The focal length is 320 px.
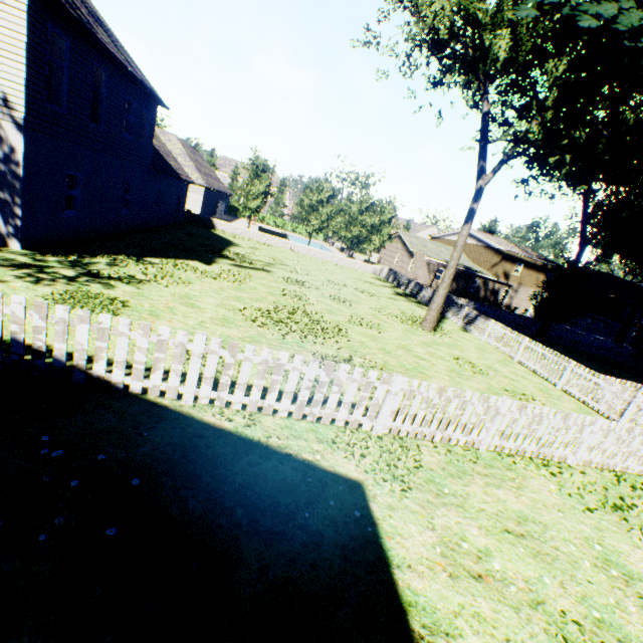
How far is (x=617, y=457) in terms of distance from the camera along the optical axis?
7555 millimetres

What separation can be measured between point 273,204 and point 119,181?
221 feet

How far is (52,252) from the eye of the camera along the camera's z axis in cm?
1052

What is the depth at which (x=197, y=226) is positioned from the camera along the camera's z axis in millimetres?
28375

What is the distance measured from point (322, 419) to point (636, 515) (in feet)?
21.1

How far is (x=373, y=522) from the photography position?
14.1 ft

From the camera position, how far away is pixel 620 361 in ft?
93.1

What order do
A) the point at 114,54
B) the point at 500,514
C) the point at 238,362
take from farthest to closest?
1. the point at 114,54
2. the point at 238,362
3. the point at 500,514

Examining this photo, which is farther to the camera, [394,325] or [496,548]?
[394,325]

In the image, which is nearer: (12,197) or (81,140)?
(12,197)

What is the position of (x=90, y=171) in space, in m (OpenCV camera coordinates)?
(-9.08, -5.91, 12.66)

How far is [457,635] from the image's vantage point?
3.29 m

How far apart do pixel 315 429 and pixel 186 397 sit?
232 centimetres

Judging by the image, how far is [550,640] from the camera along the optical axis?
3.52 meters

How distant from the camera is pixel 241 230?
31375 mm

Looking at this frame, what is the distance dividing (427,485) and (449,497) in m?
0.37

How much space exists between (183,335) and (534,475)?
7.29 metres

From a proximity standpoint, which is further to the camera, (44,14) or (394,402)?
(44,14)

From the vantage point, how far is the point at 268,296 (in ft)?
44.0

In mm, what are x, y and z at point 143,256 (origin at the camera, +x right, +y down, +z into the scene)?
(-7493, -2723, 13508)

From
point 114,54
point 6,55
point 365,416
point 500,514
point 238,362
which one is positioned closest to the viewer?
point 500,514

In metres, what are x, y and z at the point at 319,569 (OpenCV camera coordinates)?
(-0.02, 2.71, 3.51)

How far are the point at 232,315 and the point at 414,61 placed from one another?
1441 cm
